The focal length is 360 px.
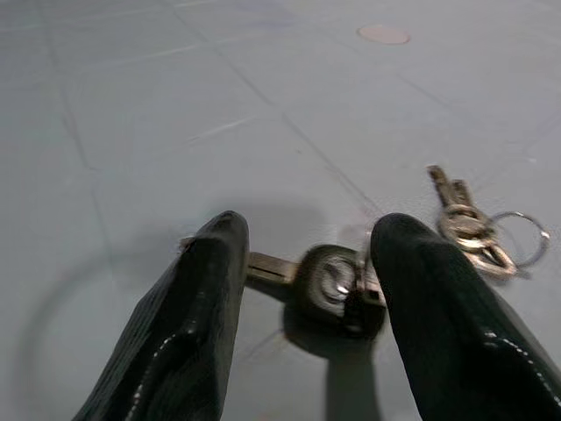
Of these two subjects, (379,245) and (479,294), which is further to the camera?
(379,245)

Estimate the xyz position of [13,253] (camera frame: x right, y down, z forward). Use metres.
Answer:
(-0.091, 0.016, 0.119)

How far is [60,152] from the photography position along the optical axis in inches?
6.25

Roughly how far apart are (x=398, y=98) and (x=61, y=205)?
190 mm

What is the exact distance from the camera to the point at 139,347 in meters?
0.06

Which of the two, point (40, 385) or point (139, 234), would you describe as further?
point (139, 234)

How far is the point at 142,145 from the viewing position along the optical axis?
0.547 ft

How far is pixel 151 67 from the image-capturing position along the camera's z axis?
223 mm

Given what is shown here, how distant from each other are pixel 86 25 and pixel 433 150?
0.857 ft

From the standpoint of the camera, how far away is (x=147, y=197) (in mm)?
143

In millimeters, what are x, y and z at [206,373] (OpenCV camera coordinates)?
(-14, 31, 64)

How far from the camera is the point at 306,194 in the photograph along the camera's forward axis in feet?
0.50

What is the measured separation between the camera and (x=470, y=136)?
0.19 metres

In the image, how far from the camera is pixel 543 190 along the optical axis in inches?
6.37

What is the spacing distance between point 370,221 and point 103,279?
0.10 m

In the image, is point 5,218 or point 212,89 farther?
point 212,89

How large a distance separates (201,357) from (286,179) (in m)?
0.10

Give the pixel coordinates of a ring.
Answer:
(477,231)
